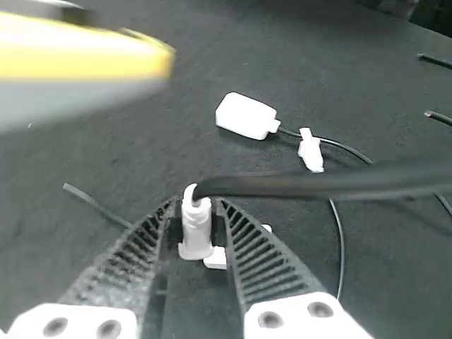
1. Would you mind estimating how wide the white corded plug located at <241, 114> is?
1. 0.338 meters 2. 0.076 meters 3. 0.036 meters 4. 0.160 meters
3. 0.036 meters
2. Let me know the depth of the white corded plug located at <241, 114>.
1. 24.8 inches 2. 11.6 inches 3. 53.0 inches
2. 11.6 inches
